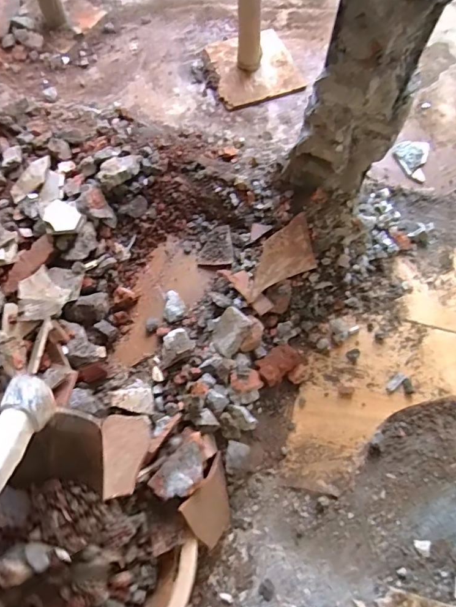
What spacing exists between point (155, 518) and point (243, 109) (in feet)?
3.243

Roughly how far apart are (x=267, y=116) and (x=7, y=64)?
741 millimetres

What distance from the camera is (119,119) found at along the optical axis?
0.991 meters

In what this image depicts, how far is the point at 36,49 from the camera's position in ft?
3.944

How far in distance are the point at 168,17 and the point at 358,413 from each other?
120.0 cm

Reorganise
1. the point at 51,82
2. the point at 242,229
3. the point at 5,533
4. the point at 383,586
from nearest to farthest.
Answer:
1. the point at 5,533
2. the point at 383,586
3. the point at 242,229
4. the point at 51,82

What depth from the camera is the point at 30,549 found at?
0.616 meters

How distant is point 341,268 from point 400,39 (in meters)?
0.443

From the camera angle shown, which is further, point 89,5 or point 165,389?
point 89,5

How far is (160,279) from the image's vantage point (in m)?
0.963

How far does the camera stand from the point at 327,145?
0.776 meters

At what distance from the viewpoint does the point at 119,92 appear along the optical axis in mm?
1185

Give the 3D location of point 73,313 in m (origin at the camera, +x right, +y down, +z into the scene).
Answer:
(-0.318, 0.021, 0.895)

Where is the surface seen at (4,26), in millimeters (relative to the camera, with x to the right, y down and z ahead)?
(-620, -771, 1209)

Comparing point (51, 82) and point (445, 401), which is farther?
point (51, 82)

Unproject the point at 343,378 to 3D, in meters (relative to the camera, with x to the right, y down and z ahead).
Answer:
(0.231, 0.150, 0.868)

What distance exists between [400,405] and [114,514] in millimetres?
561

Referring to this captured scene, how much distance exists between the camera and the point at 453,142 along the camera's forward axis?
1.092 metres

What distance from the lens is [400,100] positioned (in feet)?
2.226

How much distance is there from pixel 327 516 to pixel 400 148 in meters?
0.860

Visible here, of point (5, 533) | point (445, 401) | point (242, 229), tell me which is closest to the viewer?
point (5, 533)

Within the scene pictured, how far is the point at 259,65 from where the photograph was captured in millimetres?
1175

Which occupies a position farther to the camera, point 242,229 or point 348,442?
point 242,229
